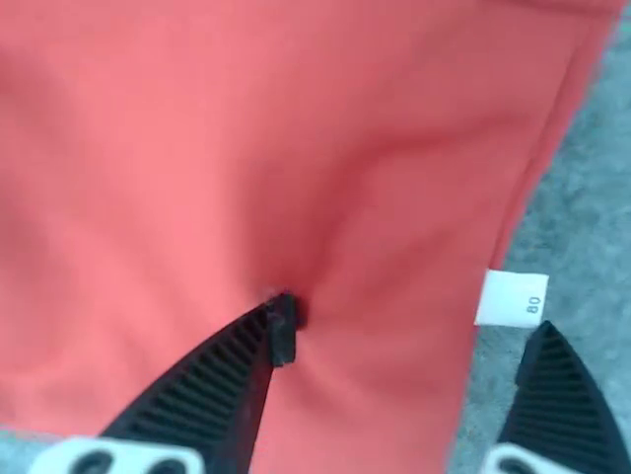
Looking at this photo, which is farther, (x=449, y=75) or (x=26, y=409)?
(x=26, y=409)

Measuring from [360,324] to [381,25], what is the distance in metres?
0.08

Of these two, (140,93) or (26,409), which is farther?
(26,409)

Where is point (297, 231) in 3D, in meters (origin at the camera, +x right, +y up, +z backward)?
(-0.008, 0.002, -0.126)

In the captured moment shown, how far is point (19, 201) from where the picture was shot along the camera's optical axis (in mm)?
128

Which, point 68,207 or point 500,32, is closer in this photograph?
point 500,32

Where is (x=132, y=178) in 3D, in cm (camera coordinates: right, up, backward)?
(-5.4, 1.7, -12.6)

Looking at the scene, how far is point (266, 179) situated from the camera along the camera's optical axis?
0.402 feet

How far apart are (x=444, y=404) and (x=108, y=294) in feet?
0.37

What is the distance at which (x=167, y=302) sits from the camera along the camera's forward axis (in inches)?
5.36

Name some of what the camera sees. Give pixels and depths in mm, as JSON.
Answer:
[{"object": "small white tag", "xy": [511, 298], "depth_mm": 132}]

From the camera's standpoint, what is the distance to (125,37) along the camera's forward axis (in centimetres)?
11.4

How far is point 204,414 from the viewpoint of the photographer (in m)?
0.09

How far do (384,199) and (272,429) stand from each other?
84 mm

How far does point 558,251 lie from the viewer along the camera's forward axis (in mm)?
131

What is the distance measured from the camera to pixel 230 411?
0.287 feet

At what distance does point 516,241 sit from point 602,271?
28 millimetres

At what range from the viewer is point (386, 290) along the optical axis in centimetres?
12.9
